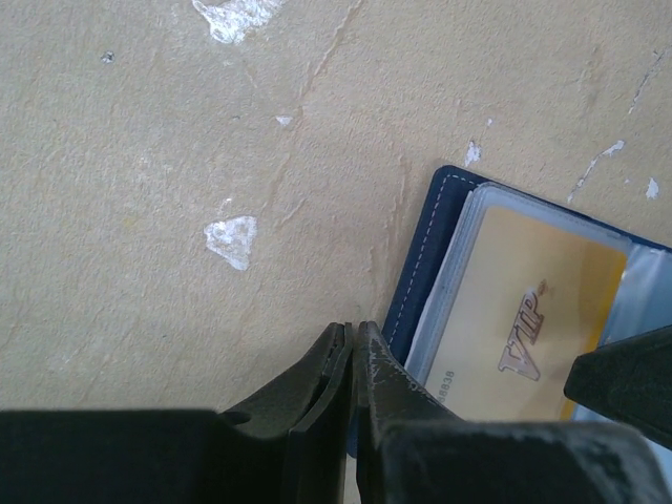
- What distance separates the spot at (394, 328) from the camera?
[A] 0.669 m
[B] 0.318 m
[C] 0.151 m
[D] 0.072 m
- [C]
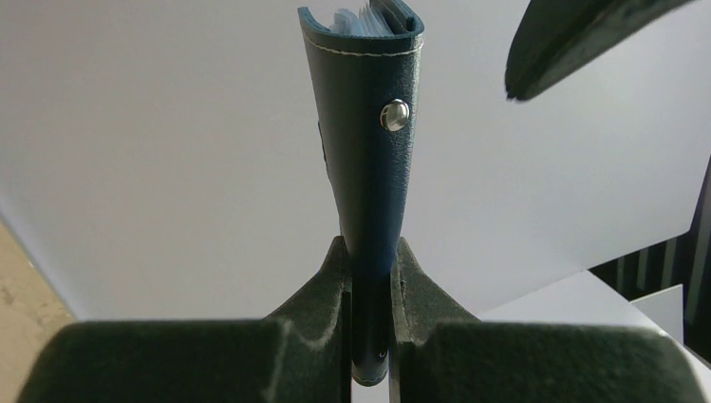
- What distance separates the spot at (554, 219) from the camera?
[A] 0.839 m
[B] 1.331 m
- [A]
